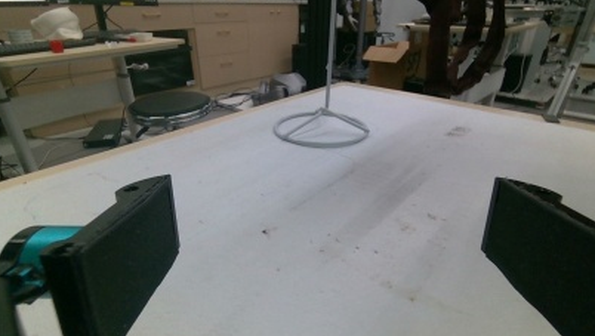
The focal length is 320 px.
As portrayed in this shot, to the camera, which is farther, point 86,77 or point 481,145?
point 86,77

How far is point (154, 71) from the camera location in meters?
2.458

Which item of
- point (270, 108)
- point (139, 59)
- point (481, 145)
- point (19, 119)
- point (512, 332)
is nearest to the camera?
point (512, 332)

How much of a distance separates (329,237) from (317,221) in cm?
2.4

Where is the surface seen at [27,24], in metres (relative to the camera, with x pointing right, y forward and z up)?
(-1.399, 1.650, 0.744)

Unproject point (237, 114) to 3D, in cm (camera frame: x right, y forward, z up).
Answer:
(-9.9, 53.3, 8.8)

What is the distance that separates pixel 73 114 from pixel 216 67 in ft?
4.763

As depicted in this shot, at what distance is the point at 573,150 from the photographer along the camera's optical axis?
41.6 centimetres

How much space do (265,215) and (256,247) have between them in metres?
0.043

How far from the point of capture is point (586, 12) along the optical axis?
5.643 ft

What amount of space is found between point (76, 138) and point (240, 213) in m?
2.363

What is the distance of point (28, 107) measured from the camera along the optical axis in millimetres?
1460

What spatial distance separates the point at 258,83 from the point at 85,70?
160.4 centimetres

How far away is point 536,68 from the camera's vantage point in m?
3.030

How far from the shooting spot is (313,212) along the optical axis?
28.6 cm

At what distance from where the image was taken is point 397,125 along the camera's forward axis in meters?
0.494

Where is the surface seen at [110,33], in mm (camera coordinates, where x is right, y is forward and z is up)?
(-940, 1599, 677)

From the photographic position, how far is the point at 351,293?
0.676 feet

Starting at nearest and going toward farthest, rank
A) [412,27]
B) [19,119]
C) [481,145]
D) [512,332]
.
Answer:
[512,332] < [481,145] < [19,119] < [412,27]

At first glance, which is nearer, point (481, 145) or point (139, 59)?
point (481, 145)

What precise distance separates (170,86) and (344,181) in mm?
2598

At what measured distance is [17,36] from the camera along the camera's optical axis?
132.0cm
